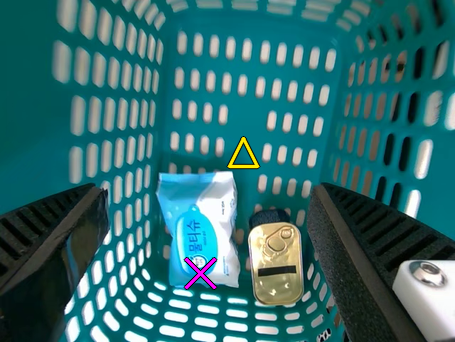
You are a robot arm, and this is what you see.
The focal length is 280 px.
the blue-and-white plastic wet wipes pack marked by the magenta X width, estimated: 6.9 cm.
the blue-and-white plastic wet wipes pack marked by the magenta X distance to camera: 30.4 cm.
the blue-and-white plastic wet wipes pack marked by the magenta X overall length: 12.2 cm.
